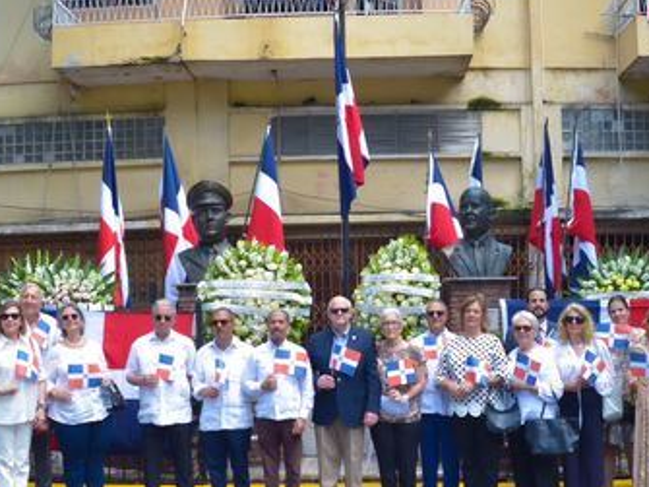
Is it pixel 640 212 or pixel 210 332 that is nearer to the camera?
pixel 210 332

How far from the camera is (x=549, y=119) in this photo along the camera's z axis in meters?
18.3

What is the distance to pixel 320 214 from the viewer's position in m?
18.4

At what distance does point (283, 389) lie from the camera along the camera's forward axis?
8.74m

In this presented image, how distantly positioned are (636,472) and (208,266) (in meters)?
5.22

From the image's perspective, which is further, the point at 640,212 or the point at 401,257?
the point at 640,212

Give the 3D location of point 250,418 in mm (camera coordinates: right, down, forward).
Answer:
(-576, 1368, 8945)

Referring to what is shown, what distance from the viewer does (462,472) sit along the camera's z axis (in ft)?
30.4

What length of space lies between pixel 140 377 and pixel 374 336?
202cm

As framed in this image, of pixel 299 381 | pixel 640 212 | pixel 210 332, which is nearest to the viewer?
pixel 299 381

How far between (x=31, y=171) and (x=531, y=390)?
12.6 m

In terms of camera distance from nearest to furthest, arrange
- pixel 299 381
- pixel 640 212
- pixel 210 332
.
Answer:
pixel 299 381, pixel 210 332, pixel 640 212

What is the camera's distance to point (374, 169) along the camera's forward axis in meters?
18.4

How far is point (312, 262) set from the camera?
1852 cm

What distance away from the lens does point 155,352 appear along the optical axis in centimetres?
903

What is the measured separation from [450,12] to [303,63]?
2.41 m

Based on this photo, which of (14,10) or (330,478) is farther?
(14,10)

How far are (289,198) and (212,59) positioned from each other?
2575mm

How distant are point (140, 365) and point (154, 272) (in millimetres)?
9758

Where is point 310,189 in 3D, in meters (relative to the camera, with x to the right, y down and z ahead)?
(-0.22, -0.88, 18.54)

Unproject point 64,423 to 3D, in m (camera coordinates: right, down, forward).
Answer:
(-2.03, 1.41, 9.01)

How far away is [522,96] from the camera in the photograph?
1843 centimetres

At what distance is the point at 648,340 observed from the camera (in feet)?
29.2
